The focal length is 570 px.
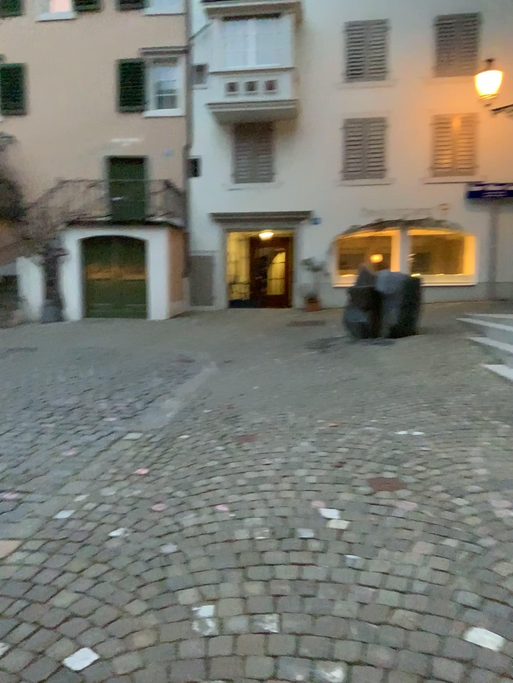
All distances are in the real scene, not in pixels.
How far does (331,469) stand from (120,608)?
164 cm

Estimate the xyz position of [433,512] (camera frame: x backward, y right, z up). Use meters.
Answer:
(-2.80, 0.88, -0.88)

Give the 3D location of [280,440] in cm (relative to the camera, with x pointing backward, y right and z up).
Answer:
(-403, 18, -76)

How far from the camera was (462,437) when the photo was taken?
390 cm

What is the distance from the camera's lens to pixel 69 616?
2.06 metres

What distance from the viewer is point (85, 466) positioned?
3596 mm

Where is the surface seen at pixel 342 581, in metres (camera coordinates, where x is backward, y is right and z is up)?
(-2.23, 0.34, -0.98)

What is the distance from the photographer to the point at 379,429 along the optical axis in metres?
4.17

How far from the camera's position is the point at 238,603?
6.93 ft

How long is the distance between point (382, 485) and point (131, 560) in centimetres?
144

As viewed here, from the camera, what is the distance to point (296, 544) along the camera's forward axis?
2527 millimetres

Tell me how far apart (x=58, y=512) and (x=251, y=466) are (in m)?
1.16

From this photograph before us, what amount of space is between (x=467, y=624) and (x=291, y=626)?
2.00 feet

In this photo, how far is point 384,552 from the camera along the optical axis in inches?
96.1

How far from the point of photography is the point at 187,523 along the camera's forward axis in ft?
9.07

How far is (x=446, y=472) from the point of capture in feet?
10.8

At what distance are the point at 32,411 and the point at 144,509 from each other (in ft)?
7.95
